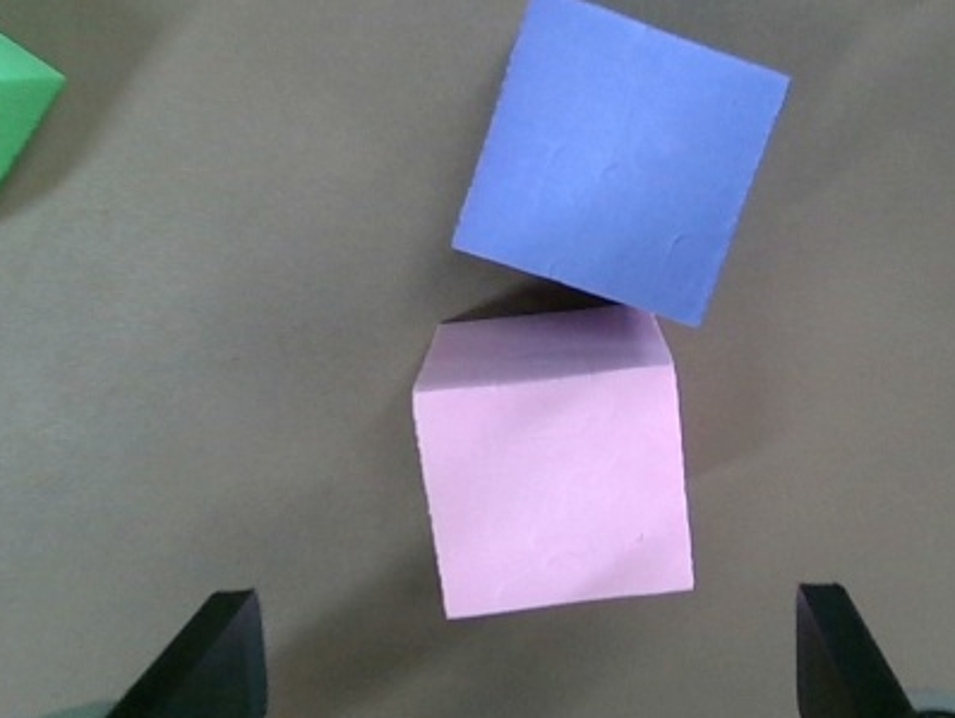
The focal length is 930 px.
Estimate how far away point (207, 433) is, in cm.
27.4
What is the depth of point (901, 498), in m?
0.29
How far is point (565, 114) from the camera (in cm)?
19.9
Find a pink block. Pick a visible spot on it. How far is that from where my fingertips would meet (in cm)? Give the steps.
Where the fingertips would meet: at (530, 606), depth ≈ 16.4 cm
Pink block: at (545, 414), depth ≈ 20.8 cm
Ahead = object depth - fingertip depth = 20.8 - 16.4 = 4.4 cm
Right of the fingertips ≈ 0.1 cm
Down from the fingertips ≈ -2.7 cm
Straight-line distance = sqrt(ahead^2 + right^2 + down^2) = sqrt(4.4^2 + 0.1^2 + (-2.7)^2) = 5.2 cm
